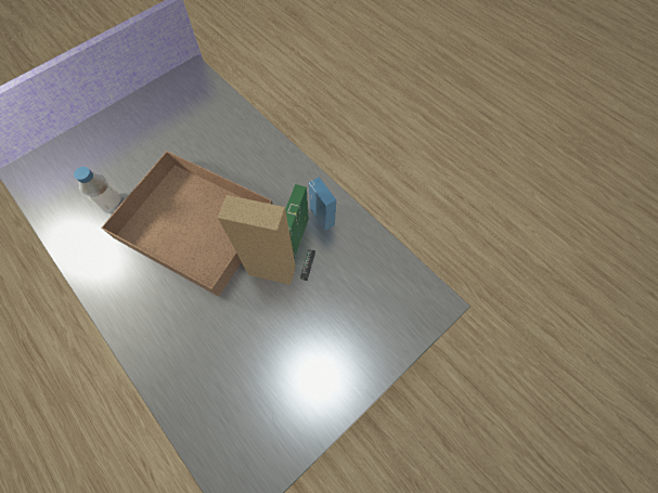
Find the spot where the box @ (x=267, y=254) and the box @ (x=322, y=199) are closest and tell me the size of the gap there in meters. 0.103 metres
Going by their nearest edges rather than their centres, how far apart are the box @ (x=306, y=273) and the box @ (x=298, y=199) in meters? 0.024 metres
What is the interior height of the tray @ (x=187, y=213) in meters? 0.047 metres
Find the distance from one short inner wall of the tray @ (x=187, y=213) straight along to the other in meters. 0.266 metres
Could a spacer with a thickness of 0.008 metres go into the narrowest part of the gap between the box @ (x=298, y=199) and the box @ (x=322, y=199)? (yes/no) Yes
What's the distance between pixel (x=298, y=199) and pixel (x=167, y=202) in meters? 0.329 metres
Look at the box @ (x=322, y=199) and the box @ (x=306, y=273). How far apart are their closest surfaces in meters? 0.057 metres
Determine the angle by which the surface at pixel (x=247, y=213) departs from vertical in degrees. 90°
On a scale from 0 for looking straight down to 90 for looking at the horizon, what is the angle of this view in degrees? 25°
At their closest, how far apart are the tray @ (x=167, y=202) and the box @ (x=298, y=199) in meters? 0.053 metres
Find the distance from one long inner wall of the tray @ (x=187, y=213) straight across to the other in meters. 0.211 metres
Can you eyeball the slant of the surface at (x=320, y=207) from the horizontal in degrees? 89°
